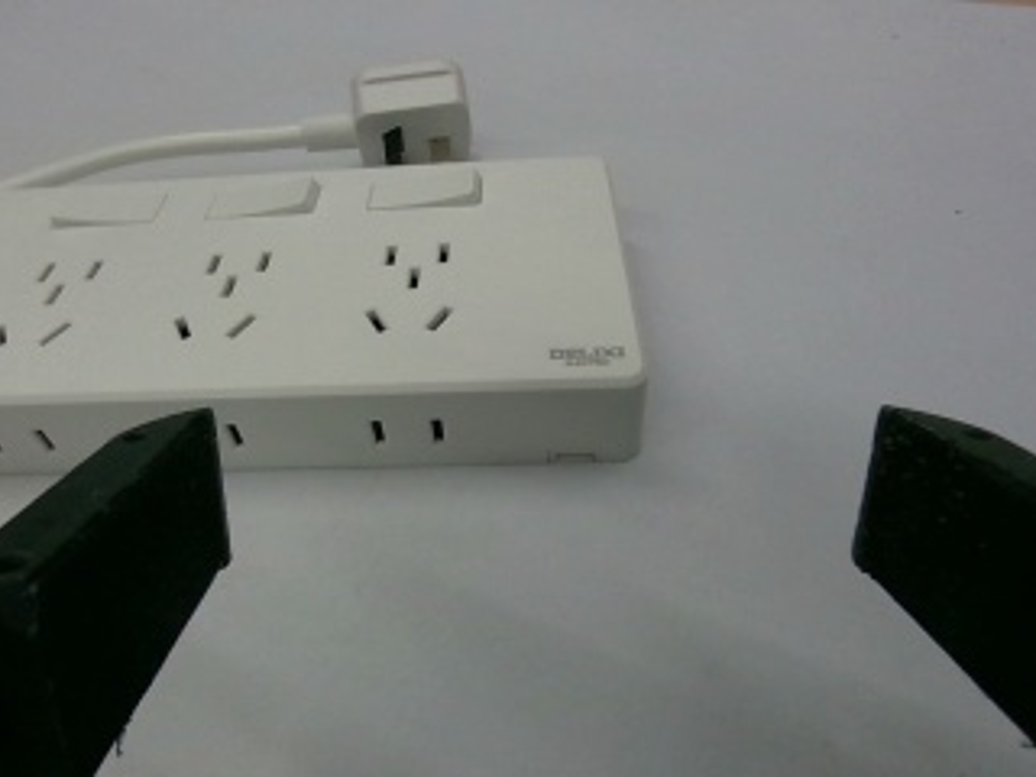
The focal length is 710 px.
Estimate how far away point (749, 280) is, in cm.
19.1
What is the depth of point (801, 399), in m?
0.162
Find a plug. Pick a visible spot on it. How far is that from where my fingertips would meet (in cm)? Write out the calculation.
Where the fingertips would meet: at (530, 429), depth ≈ 11.2 cm
Plug: at (412, 114), depth ≈ 21.2 cm
Forward = object depth - fingertip depth = 21.2 - 11.2 = 10.0 cm
Right of the fingertips ≈ -2.7 cm
Down from the fingertips ≈ -8.9 cm
Straight-line distance = √(forward² + right² + down²) = √(10.0² + (-2.7)² + (-8.9)²) = 13.7 cm
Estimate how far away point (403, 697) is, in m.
0.124
